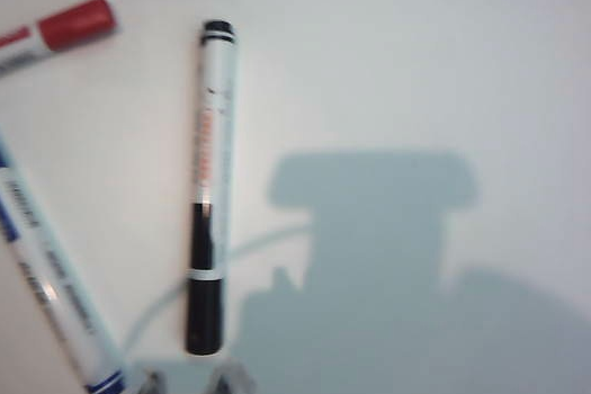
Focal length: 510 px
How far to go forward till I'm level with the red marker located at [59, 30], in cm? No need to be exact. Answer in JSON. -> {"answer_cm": 16}
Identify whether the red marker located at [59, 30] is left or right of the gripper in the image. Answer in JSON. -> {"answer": "left"}
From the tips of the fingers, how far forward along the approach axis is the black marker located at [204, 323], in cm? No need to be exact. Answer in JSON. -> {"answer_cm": 9}
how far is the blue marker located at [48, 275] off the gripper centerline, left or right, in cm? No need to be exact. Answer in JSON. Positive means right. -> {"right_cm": -7}
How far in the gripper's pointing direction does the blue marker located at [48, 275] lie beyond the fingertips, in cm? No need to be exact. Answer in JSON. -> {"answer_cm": 10}
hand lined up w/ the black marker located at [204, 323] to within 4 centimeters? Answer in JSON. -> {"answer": false}
